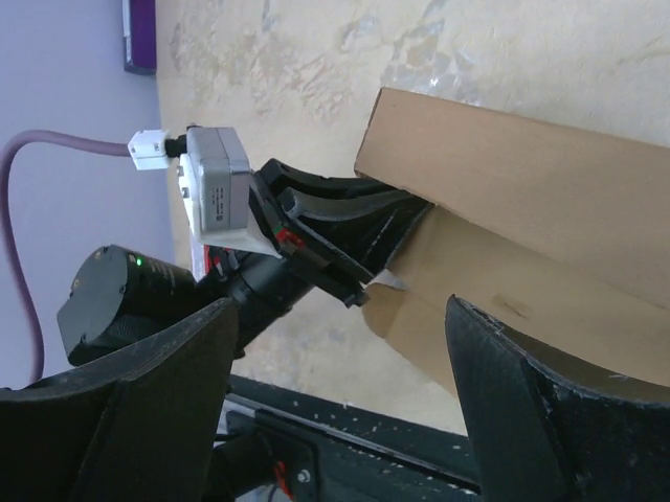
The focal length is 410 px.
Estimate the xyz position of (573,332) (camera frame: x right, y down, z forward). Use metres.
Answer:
(0.141, 0.046, 0.250)

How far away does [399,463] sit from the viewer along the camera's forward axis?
0.365 meters

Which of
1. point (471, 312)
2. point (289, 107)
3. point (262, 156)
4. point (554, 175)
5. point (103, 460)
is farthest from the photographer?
point (262, 156)

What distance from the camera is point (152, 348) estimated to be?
0.095 m

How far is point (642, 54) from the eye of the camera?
0.704 feet

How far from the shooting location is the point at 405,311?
1.116 feet

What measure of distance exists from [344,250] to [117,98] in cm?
63.3

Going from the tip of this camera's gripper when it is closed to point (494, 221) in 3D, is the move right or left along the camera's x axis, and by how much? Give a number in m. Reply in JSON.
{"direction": "right", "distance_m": 0.068}

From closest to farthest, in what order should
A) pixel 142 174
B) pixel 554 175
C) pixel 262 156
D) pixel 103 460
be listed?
1. pixel 103 460
2. pixel 554 175
3. pixel 262 156
4. pixel 142 174

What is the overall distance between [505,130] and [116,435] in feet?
0.575

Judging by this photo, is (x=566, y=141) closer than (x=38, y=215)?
Yes

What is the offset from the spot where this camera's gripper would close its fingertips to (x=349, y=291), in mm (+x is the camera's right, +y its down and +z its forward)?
(5, 5, 132)

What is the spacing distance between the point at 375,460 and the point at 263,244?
10.34 inches

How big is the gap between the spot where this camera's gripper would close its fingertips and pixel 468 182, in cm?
8.8

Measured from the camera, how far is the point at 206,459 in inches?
4.54

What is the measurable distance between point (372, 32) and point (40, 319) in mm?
611

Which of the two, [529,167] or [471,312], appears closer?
[471,312]

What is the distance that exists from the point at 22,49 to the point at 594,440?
83.5cm

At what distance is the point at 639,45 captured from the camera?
21.5 cm

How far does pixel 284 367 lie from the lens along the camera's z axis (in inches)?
19.19

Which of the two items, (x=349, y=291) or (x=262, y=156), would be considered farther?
(x=262, y=156)

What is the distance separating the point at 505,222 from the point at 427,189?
0.042 meters

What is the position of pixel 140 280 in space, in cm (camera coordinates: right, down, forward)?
(-10.8, 1.3, 21.9)

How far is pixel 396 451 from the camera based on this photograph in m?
0.371

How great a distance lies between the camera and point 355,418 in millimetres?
405

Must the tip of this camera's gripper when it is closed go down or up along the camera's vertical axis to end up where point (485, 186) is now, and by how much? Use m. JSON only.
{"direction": "up", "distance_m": 0.049}

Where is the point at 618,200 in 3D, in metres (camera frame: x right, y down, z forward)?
(0.101, -0.021, 0.149)
